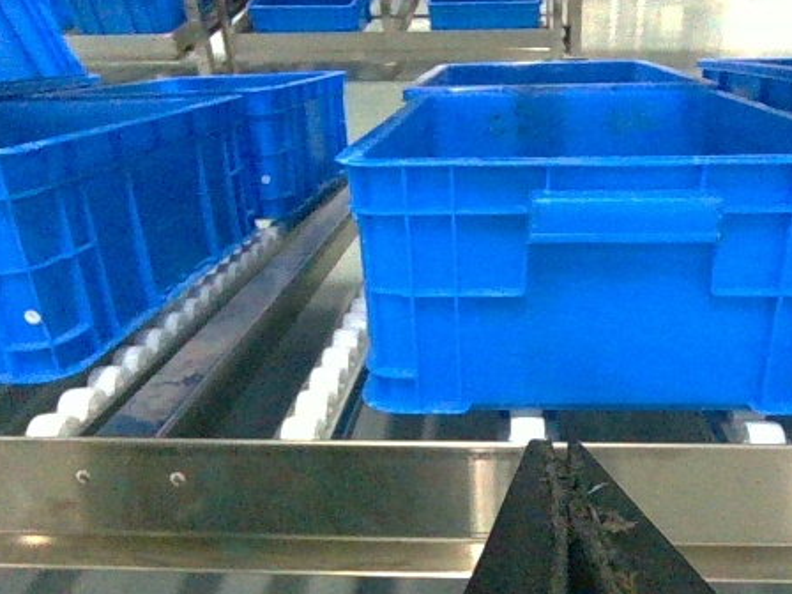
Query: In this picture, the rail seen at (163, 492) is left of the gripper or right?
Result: left
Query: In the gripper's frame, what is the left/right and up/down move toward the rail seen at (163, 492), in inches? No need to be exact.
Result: left: 8; down: 9
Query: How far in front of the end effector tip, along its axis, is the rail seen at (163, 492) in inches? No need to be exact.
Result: 9
